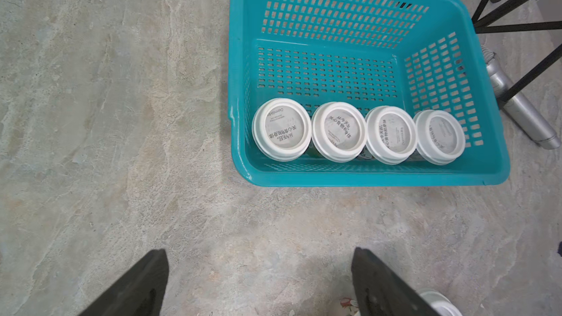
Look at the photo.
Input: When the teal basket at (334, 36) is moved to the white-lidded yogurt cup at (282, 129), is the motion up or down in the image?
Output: Down
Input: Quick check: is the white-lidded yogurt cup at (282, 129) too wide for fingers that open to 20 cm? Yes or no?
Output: No
